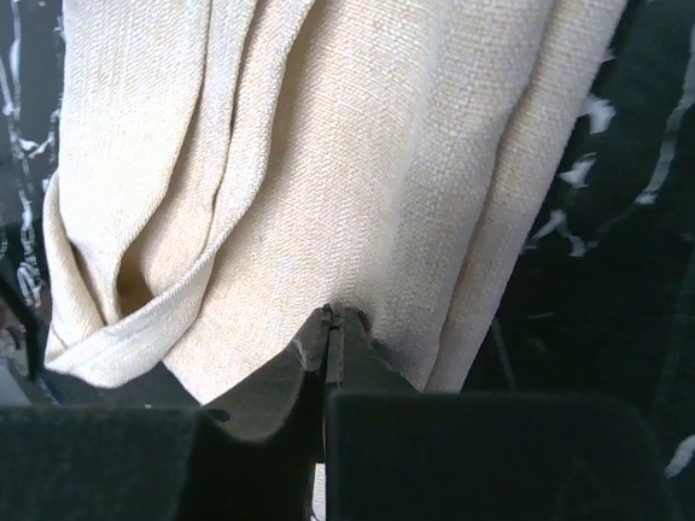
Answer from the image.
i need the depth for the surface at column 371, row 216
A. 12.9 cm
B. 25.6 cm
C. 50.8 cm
A
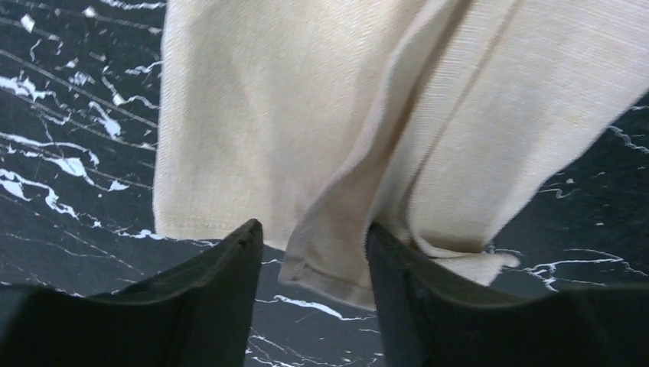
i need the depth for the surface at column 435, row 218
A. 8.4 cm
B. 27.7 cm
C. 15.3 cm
C
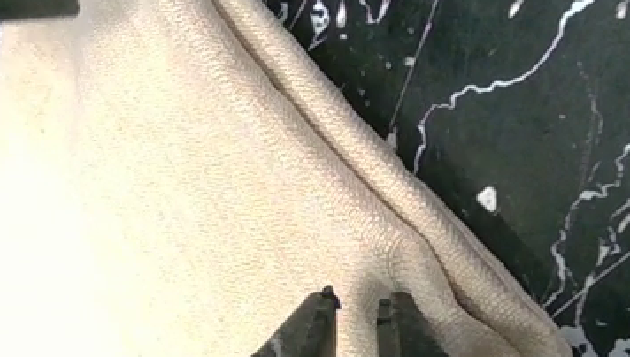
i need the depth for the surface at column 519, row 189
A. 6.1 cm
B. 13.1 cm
B
